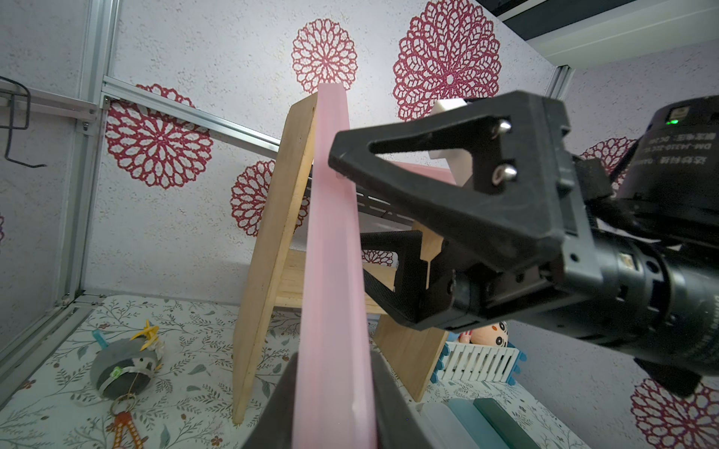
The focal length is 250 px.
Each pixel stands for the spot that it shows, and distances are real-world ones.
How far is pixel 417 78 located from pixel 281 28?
37.6cm

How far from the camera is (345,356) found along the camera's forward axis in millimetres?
69

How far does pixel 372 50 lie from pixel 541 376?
101.6 cm

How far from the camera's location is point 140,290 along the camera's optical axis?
634 millimetres

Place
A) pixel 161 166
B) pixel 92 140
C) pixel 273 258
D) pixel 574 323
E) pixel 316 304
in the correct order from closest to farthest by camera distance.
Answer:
pixel 316 304 < pixel 574 323 < pixel 273 258 < pixel 92 140 < pixel 161 166

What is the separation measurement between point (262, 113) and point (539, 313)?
25.25 inches

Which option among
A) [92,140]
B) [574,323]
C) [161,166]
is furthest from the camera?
[161,166]

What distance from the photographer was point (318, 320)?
0.073 meters

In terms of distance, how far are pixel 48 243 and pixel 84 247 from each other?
0.100m

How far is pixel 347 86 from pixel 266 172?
297 mm

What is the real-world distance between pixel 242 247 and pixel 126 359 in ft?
1.110

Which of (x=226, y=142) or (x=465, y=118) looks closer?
(x=465, y=118)

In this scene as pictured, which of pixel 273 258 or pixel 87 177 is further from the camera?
pixel 87 177

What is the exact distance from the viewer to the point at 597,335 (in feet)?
0.390

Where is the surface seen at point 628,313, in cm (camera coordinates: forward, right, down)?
(10.5, 12.0, 3.6)

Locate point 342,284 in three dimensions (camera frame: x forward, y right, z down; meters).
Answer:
(0.077, 0.000, 0.018)

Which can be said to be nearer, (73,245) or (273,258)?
(273,258)

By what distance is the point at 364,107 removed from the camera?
0.680 meters

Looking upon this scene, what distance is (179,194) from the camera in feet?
1.990

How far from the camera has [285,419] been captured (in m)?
0.061

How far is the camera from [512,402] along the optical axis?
2.143ft

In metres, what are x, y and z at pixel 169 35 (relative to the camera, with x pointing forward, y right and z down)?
(0.522, -0.358, -0.365)

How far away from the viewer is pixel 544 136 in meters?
0.087
